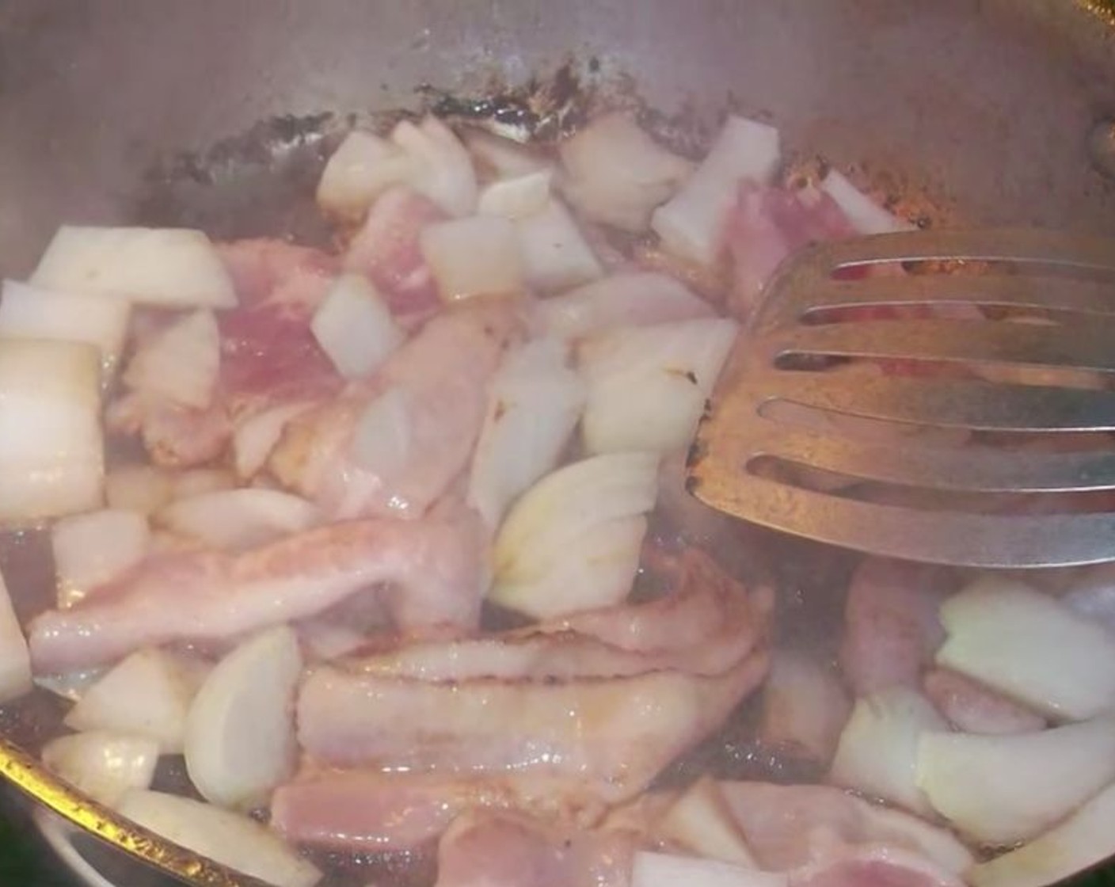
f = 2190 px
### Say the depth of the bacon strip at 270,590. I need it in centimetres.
Roughly 32.6 cm

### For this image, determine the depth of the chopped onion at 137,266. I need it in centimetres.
Roughly 37.0 cm

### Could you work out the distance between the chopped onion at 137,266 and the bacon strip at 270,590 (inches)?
Roughly 2.9 in

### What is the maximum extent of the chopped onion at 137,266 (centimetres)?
Roughly 3.3 cm

